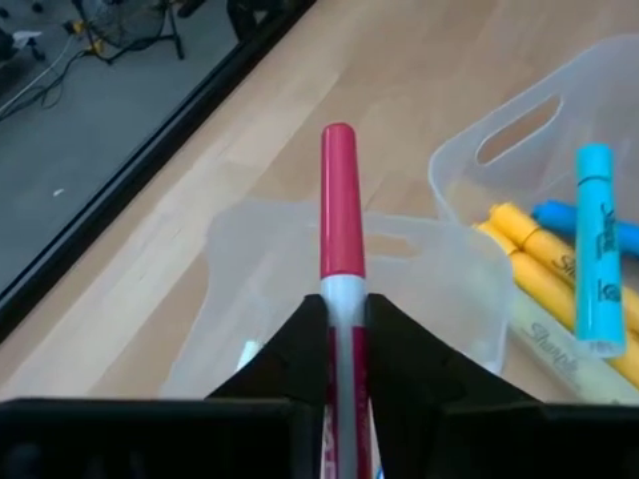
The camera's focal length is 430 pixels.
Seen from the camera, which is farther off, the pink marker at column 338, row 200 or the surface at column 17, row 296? The surface at column 17, row 296.
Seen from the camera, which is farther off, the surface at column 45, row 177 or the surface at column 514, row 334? The surface at column 45, row 177.
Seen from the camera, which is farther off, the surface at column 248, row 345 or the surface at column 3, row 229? The surface at column 3, row 229.
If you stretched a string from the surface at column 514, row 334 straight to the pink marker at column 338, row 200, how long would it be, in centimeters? About 15.5 centimeters.
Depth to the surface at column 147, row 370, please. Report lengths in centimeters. About 27.1 centimeters.
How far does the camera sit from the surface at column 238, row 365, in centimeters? About 25.0 centimeters.
